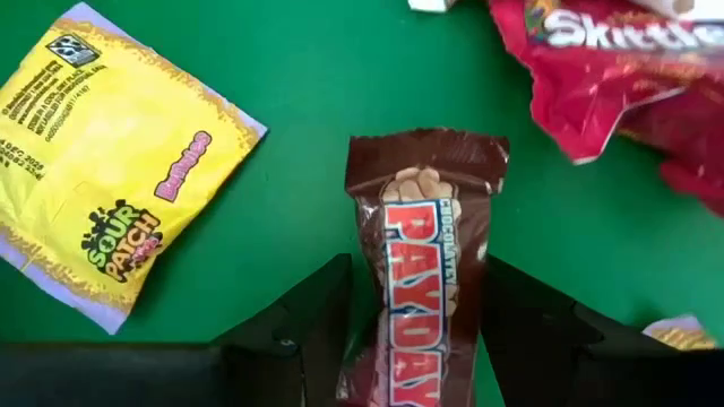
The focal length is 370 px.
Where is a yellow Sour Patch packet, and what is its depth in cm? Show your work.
Location: (108, 170)
Endpoints: (16, 266), (169, 62)
Size in the image = sqrt((169 - 16)^2 + (266 - 62)^2) = 255 px
Actual size: about 7.9 cm
Distance = focal length * actual size / size in the image = 370 * 7.9 / 255 = 11.5 cm
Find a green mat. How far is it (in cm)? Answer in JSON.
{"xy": [295, 215], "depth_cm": 11.8}
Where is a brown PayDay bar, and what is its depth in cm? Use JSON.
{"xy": [421, 284], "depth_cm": 8.7}
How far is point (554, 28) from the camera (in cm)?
10.1
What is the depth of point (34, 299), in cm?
12.0
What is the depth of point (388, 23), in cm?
11.9
